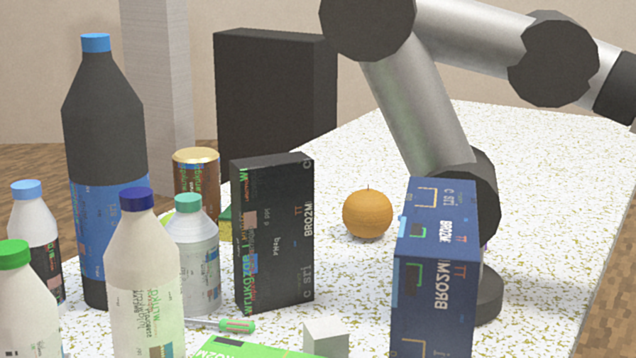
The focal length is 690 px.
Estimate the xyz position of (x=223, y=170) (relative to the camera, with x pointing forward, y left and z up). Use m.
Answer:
(2.488, 0.343, 0.030)

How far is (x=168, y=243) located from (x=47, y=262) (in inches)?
8.43

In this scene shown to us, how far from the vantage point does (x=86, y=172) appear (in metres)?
0.743

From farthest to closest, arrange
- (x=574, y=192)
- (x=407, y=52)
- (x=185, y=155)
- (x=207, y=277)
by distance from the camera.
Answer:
1. (x=574, y=192)
2. (x=185, y=155)
3. (x=207, y=277)
4. (x=407, y=52)

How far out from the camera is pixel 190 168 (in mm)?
944

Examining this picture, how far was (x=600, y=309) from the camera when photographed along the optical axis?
2.359 metres

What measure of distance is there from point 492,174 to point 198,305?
363mm

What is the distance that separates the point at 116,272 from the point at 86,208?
0.180m

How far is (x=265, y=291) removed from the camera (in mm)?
789

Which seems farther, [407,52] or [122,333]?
[407,52]

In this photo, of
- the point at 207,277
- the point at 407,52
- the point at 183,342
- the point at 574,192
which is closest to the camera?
the point at 183,342

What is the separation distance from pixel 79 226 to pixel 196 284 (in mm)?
148

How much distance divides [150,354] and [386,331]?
10.42 inches

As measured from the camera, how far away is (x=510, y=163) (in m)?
1.324

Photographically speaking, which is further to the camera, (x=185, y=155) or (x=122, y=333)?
(x=185, y=155)

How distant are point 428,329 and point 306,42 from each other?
1.755 meters

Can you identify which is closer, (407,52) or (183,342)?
(183,342)

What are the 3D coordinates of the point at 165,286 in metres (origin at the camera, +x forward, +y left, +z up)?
(0.618, 0.137, -0.097)

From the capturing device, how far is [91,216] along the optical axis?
0.760 meters

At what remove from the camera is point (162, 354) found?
63.5 centimetres

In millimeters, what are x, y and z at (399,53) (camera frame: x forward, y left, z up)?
(703, -83, 128)

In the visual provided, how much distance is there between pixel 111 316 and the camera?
63.1cm

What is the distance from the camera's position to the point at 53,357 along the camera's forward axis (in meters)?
0.563
